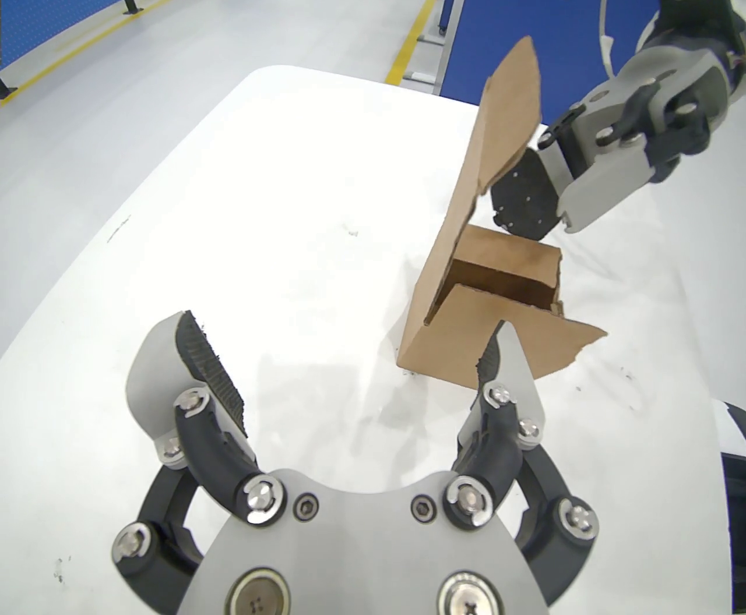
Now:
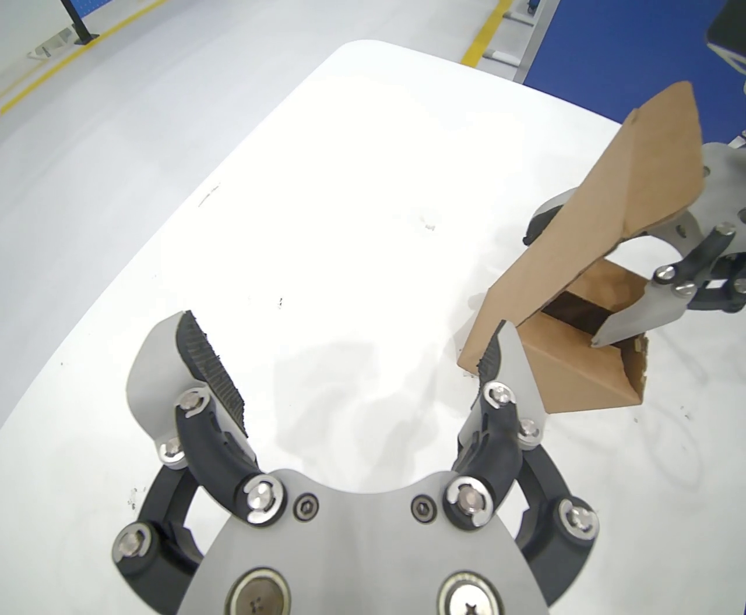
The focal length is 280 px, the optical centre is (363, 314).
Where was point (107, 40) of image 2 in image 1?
[26, 92]
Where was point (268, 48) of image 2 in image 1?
[194, 85]
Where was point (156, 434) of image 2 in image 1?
on the gripper
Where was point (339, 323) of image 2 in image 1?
[269, 342]
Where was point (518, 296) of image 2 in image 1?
[429, 282]
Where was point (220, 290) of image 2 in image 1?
[134, 326]
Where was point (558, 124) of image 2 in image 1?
[464, 125]
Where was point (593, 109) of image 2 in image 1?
hidden
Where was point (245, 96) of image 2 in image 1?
[175, 133]
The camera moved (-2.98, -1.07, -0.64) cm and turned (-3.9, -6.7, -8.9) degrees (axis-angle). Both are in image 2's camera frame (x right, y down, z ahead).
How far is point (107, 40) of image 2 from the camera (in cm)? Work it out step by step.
Match in image 1: (26, 92)
Lens distortion: too large to triangulate
Depth by eye ≈ 164.7 cm
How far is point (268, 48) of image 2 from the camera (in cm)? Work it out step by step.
Match in image 1: (194, 85)
Lens distortion: too large to triangulate
Depth by eye ≈ 158.8 cm
